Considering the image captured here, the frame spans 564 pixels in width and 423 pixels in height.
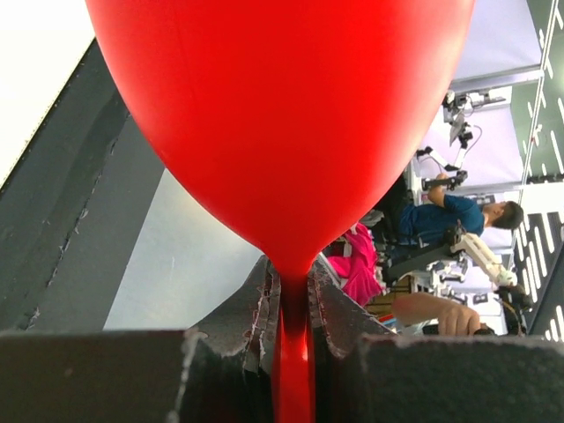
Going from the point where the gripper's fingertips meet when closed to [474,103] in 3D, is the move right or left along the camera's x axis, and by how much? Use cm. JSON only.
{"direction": "right", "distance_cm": 148.1}

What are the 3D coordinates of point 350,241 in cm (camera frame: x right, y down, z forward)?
(18.6, 8.3, 103.2)

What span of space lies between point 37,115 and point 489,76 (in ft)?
9.389

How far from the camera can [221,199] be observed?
0.307 ft

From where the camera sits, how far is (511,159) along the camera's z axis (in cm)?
363.7

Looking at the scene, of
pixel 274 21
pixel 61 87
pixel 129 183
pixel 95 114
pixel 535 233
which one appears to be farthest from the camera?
pixel 535 233

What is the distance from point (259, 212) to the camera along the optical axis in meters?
0.094

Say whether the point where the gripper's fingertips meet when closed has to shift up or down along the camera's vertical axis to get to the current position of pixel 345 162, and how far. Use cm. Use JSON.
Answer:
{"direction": "up", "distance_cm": 3.1}

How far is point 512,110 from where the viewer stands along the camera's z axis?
3599mm

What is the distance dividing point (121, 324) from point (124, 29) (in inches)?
13.72

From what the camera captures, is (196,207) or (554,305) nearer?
(196,207)

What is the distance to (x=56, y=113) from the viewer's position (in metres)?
0.327

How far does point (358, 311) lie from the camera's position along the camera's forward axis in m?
0.088

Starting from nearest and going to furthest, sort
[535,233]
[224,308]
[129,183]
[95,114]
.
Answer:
[224,308], [95,114], [129,183], [535,233]

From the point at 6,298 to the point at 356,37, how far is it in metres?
0.312

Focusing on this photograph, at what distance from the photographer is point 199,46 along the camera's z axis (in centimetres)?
7.3

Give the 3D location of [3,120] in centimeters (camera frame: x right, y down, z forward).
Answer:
(-20.4, -6.7, 28.8)

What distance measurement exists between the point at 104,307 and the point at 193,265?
136 millimetres

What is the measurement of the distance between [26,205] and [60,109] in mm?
88

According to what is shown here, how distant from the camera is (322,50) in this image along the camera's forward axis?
0.072 m

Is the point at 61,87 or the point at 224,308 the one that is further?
the point at 61,87

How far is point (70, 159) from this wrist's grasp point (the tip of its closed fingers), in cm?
27.2

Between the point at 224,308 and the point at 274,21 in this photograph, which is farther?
the point at 224,308

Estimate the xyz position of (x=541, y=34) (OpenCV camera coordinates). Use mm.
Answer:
(1768, -1204, 2502)

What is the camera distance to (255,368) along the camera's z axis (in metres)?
0.044

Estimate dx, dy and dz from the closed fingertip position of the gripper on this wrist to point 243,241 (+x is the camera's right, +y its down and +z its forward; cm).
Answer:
(-6.4, 2.7, 44.8)

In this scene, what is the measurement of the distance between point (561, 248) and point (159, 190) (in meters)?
5.131
